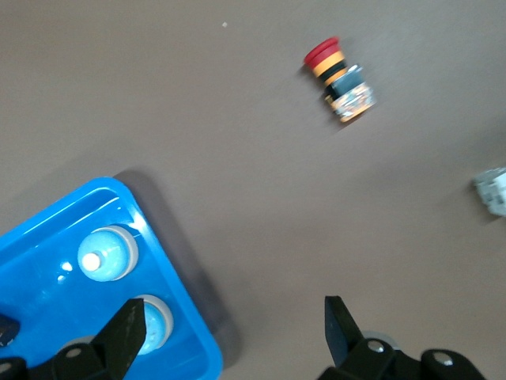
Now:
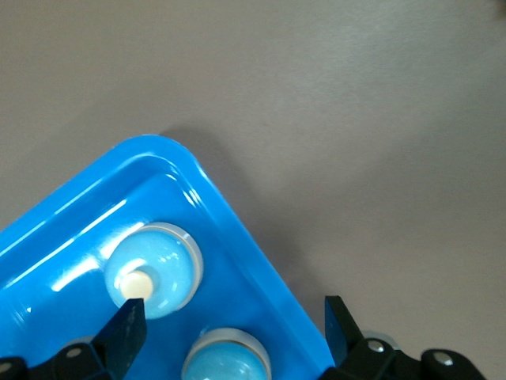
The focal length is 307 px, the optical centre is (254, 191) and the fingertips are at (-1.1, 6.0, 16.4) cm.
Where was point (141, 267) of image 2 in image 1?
[95, 251]
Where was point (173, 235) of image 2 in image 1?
[119, 235]
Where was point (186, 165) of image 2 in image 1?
[124, 197]
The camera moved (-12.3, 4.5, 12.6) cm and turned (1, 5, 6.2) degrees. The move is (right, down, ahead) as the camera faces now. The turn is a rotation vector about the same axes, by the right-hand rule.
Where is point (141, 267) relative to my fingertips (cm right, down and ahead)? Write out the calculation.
Match in image 1: (95, 251)
Lens distortion: small
With the camera's turn undone = (95, 251) rotated by (-1, -5, -6.2) degrees = (67, 279)
Parallax in x = 67 − 141 = -74 px
Pixels from centre = 67 − 254 = -187 px
Depth = (focal length × move right − pixels from centre × move ahead) ÷ parallax = (307 × (-12.3) − (-187) × 12.6) ÷ (-74) = (-3776.1 − (-2356.2)) ÷ (-74) = -1419.9 ÷ (-74) = 19.2 cm
Right of the camera = (x − centre x) × depth ÷ focal length = (141 − 254) × 19.2 ÷ 307 = -7.1 cm
Down from the camera = (y − centre y) × depth ÷ focal length = (267 − 191) × 19.2 ÷ 307 = 4.8 cm
From the fingertips = (right, down, depth) − fingertips = (-7.1, 4.8, 19.2) − (-1.1, 6.0, 16.4) = (-6.0, -1.2, 2.8) cm
Is that point where the fingertips would close? no
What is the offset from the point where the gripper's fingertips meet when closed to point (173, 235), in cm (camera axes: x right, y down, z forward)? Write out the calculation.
Match in image 1: (119, 235)
Lens distortion: small
With the camera's turn undone = (119, 235) rotated by (-1, -5, -6.2) degrees = (91, 259)
Parallax in x = 91 − 173 = -82 px
Pixels from centre = 91 − 254 = -163 px
Depth = (focal length × move right − pixels from centre × move ahead) ÷ parallax = (307 × (-12.3) − (-163) × 12.6) ÷ (-82) = (-3776.1 − (-2053.8)) ÷ (-82) = -1722.3 ÷ (-82) = 21.0 cm
Right of the camera = (x − centre x) × depth ÷ focal length = (173 − 254) × 21.0 ÷ 307 = -5.5 cm
Down from the camera = (y − centre y) × depth ÷ focal length = (235 − 191) × 21.0 ÷ 307 = 3.0 cm
From the fingertips = (right, down, depth) − fingertips = (-5.5, 3.0, 21.0) − (-1.1, 6.0, 16.4) = (-4.4, -3.0, 4.6) cm
Is that point where the fingertips would close? no
